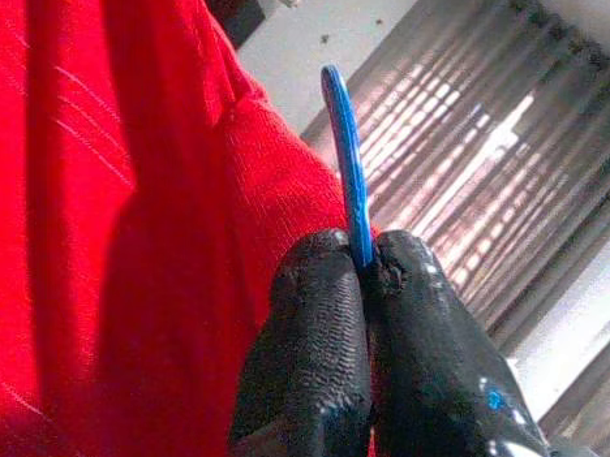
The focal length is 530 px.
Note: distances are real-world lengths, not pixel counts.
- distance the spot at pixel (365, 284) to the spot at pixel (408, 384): 2.1 cm
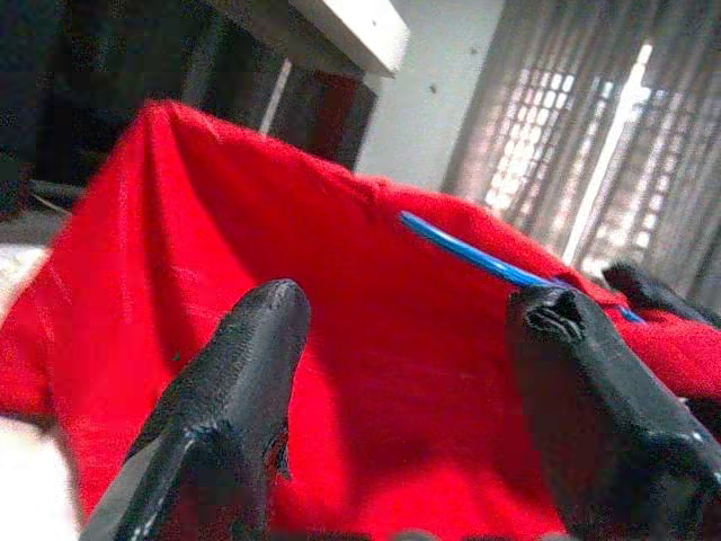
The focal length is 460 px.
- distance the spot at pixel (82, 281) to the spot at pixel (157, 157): 8.3 cm
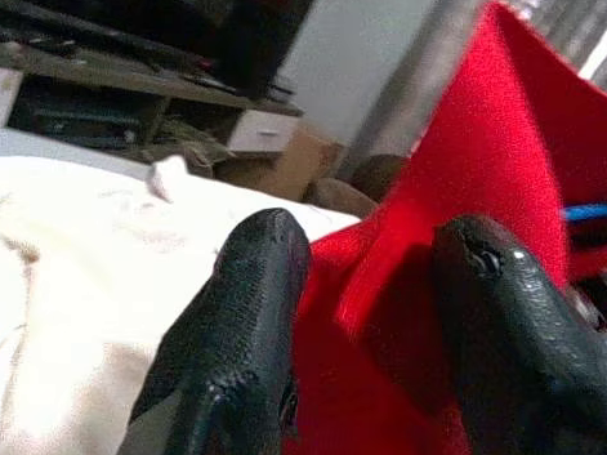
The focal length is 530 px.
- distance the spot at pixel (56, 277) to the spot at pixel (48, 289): 1.4 cm
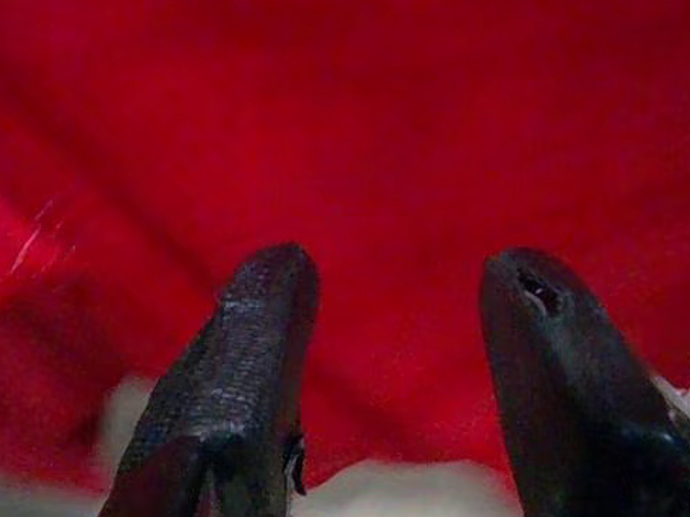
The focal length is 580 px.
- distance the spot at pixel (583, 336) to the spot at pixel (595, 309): 0.4 cm
